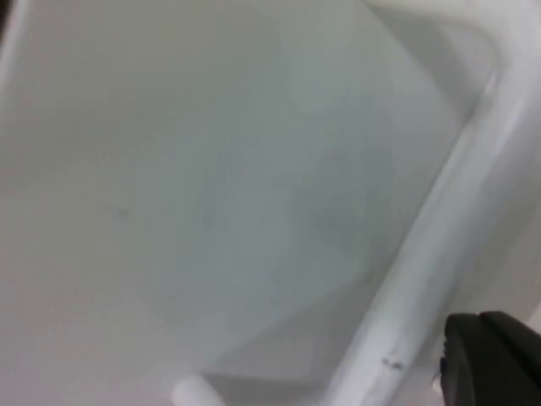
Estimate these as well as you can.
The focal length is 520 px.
What is the depth value of the point at [497, 362], in centimeters? Leave out the unit.
Answer: 9.5
Distance of the point at [488, 333] from the lens, in centimeters? Leave out the unit.
Answer: 10.7
What's the range from the camera to the point at [472, 321], in centimeters? Leave out the unit.
Answer: 11.4
Please report the distance between the lens and the point at [484, 320]. I need it in centimeters. Leave out the unit.
Answer: 11.5
How far is the point at [484, 320] away from the point at [497, 362], in centimeters? Leave out the unit.
Answer: 2.1
